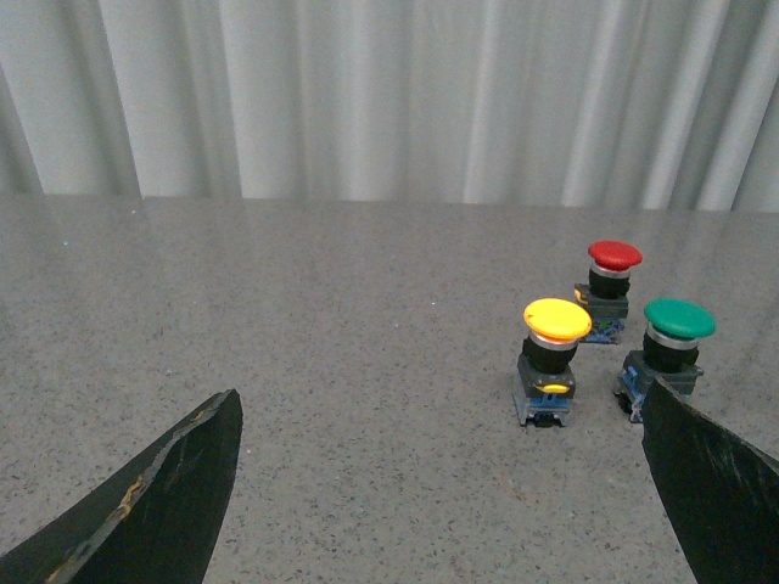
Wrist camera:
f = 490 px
1. After rotating the image 360 degrees, does the green button at (679, 319) appear to the left of the yellow button at (555, 319)?
No.
2. If you stood in front of the camera, facing it, which way, right or left, would you turn your head to look straight at the green button at (679, 319)?
Left.
3. Where would you grab the red button at (615, 256), its right or left side, to pull it in toward the middle of the image?
Left.
